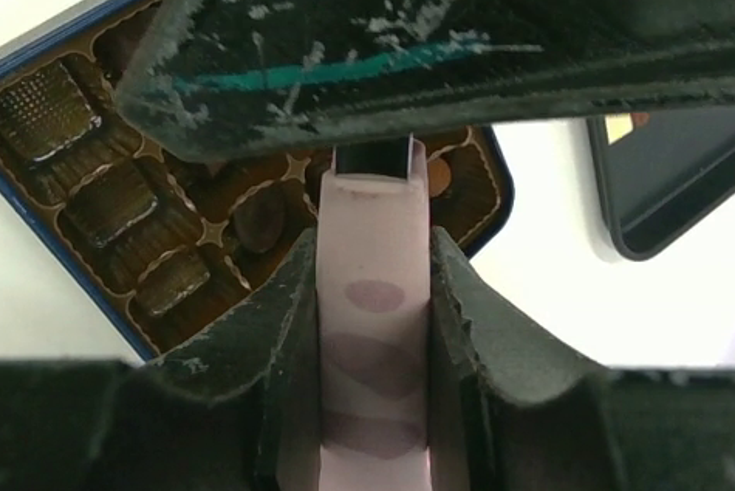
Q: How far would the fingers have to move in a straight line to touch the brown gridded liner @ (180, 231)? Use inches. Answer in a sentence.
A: The brown gridded liner @ (180, 231) sits 5.6 inches from the gripper's fingertips.
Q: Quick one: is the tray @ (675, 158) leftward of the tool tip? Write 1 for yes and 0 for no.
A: 0
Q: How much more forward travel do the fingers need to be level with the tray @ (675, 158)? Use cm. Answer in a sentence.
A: Looking down the gripper's axis, the fingertips are behind the tray @ (675, 158) by 24.4 centimetres.
